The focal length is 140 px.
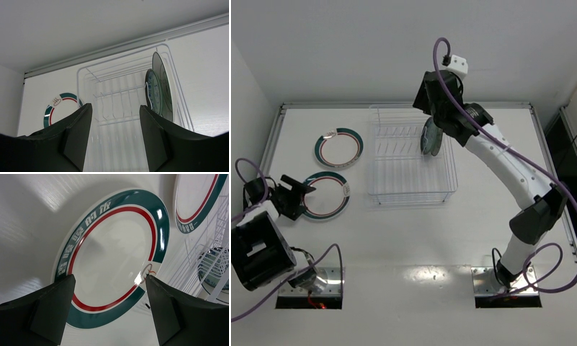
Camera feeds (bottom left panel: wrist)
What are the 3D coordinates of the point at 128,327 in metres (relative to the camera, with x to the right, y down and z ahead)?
(0.032, 0.166, 0.345)

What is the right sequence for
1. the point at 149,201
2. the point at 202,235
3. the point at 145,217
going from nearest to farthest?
the point at 149,201, the point at 145,217, the point at 202,235

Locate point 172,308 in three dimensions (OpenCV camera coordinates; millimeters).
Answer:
(32, 28, 79)

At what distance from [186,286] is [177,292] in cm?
54.6

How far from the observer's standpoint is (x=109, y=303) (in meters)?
0.230

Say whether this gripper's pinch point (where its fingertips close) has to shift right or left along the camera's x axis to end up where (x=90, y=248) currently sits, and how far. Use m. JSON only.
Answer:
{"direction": "left", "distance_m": 0.022}

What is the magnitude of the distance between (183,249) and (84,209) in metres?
0.314

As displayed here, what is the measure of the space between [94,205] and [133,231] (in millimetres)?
73

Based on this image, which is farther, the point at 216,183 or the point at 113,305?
the point at 216,183

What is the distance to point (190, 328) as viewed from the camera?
2.41 inches

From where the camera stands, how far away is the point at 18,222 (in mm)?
107

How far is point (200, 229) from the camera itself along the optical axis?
1.303 ft

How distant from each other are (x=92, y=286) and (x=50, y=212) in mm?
107

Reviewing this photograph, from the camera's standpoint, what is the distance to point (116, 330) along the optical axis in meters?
0.306

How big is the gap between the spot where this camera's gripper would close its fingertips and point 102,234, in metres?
0.051

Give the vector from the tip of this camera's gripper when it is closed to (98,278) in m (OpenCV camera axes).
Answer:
(-0.016, 0.007, 0.043)

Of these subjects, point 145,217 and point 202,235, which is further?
point 202,235

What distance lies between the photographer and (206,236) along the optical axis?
0.464m

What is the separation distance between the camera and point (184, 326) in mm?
66

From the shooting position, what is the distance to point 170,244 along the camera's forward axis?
0.304 m

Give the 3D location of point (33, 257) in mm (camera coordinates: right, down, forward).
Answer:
(-74, -2, 125)

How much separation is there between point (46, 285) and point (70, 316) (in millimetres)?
51

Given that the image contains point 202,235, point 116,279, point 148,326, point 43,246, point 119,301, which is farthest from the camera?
point 148,326

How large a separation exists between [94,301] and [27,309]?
14.0 centimetres

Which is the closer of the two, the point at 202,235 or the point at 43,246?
the point at 43,246

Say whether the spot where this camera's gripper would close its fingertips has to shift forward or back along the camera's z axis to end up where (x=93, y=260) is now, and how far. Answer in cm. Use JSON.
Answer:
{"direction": "forward", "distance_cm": 2.3}

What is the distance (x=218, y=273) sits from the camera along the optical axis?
47.5cm
